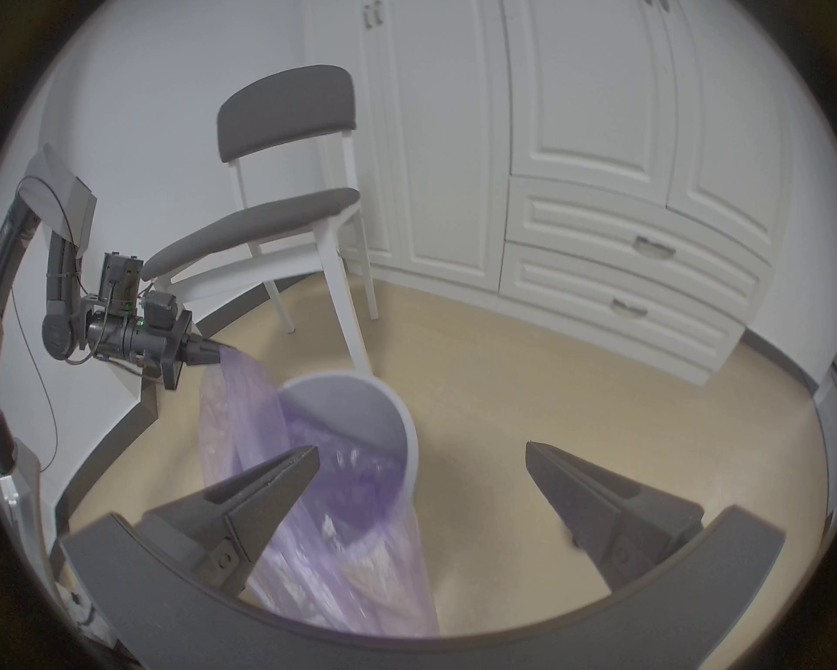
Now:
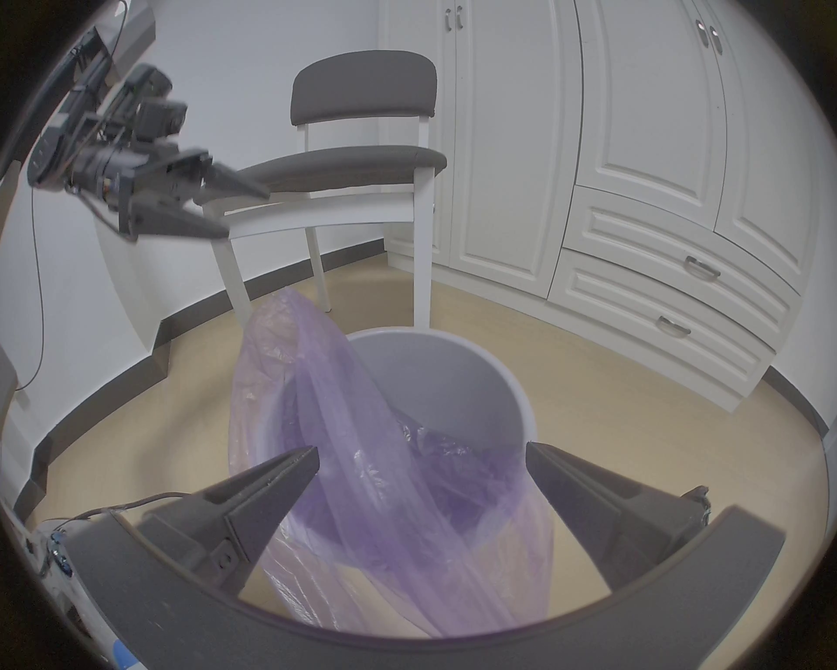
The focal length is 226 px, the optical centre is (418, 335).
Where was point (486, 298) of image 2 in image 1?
[442, 295]
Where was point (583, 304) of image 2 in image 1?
[534, 293]
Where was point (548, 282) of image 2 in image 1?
[497, 276]
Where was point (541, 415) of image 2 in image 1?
[490, 413]
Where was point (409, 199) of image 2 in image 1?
[314, 249]
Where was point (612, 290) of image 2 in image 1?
[561, 277]
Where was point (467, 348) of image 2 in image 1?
[376, 387]
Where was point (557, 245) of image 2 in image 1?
[500, 238]
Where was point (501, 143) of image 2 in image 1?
[433, 141]
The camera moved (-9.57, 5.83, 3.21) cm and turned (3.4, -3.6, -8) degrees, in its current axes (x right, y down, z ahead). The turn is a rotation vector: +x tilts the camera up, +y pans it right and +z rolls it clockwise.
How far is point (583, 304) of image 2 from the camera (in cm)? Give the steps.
Same point in image 1: (534, 293)
Lens distortion: too large to triangulate
Depth ≈ 60.3 cm
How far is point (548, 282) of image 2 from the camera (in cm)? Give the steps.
Same point in image 1: (497, 276)
Lens distortion: too large to triangulate
Depth ≈ 65.3 cm
